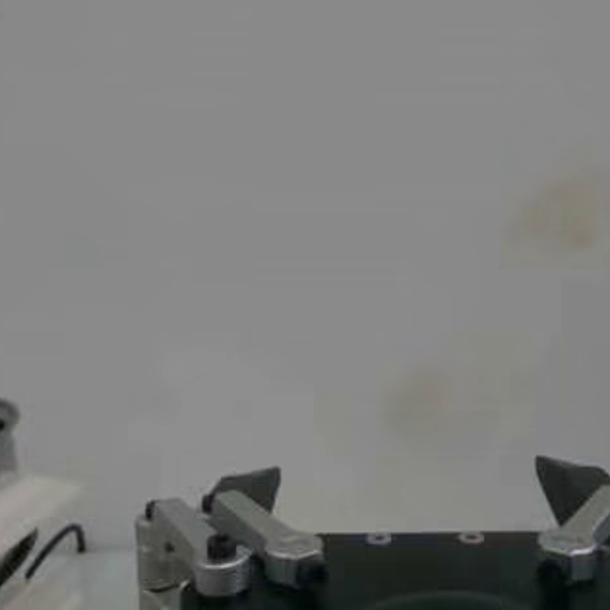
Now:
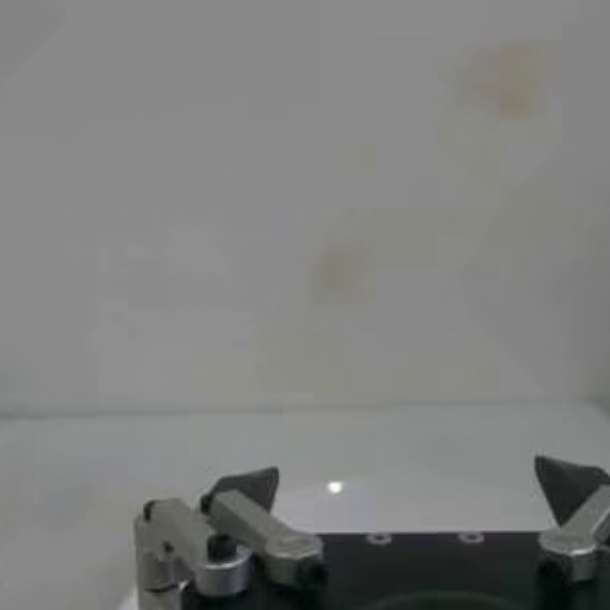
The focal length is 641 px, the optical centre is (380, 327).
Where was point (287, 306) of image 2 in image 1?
[368, 439]
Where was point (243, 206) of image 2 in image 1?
[323, 348]
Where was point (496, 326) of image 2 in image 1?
[577, 450]
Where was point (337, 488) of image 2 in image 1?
out of view
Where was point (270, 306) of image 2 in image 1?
[352, 440]
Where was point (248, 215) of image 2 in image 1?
[329, 356]
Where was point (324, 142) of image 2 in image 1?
[396, 285]
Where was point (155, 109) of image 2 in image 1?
[244, 268]
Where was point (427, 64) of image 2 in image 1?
[488, 208]
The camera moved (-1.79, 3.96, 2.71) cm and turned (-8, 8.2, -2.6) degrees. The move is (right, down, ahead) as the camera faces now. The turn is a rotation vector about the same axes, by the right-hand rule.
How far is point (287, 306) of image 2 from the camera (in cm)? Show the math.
Same point in image 1: (368, 439)
Lens distortion: small
Corrected for the turn = (368, 439) rotated by (8, -8.2, 2.6) degrees = (273, 346)
Shift in y = 346 - 306 = 40 px
Pixels from centre = 346 - 327 = 19 px
Depth = (focal length · move down - pixels from centre · move ahead) / shift = (641 · 3.96 - 19 · 2.71) / 40 = (2538.36 - 51.49) / 40 = 2486.87 / 40 = 62.2 cm
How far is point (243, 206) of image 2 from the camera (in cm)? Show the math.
Same point in image 1: (323, 348)
Lens distortion: small
Corrected for the turn = (323, 348) rotated by (8, -8.2, 2.6) degrees = (229, 253)
Shift in y = 253 - 206 = 47 px
Pixels from centre = 253 - 327 = -74 px
Depth = (focal length · move down - pixels from centre · move ahead) / shift = (641 · 3.96 - (-74) · 2.71) / 47 = (2538.36 - (-200.54)) / 47 = 2738.9 / 47 = 58.3 cm
